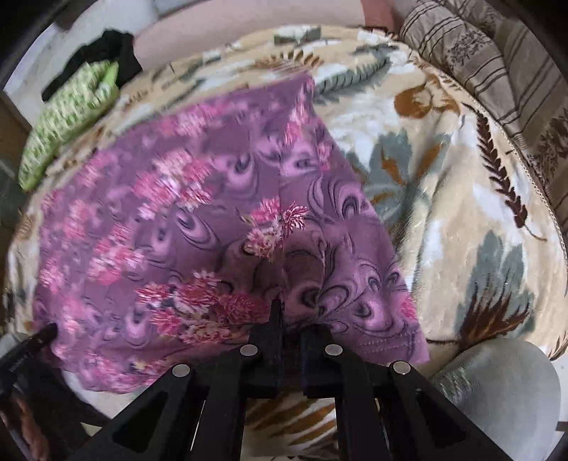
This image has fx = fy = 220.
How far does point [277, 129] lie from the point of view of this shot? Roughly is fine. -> The depth is 15 cm.
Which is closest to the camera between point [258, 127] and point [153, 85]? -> Point [258, 127] is nearer.
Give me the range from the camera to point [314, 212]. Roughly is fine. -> It's 13 cm away.
